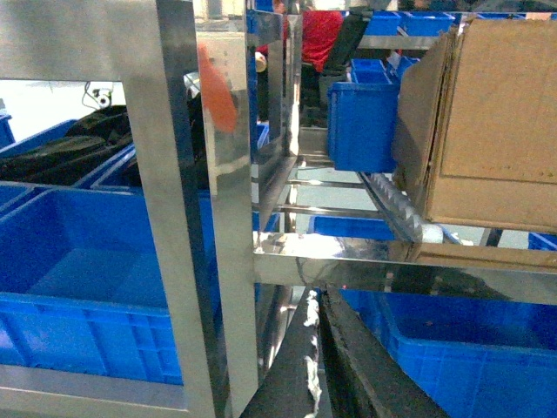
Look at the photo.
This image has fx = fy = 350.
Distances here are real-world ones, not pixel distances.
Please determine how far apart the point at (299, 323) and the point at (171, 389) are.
approx. 53.2 cm
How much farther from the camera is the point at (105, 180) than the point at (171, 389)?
approx. 29.1 cm
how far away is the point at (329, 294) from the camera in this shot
approx. 9.1 cm
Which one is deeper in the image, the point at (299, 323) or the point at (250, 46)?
the point at (250, 46)
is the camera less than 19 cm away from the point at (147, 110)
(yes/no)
no
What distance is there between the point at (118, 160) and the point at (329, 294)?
approx. 92.0 cm
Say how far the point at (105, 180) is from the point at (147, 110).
approx. 62.5 cm
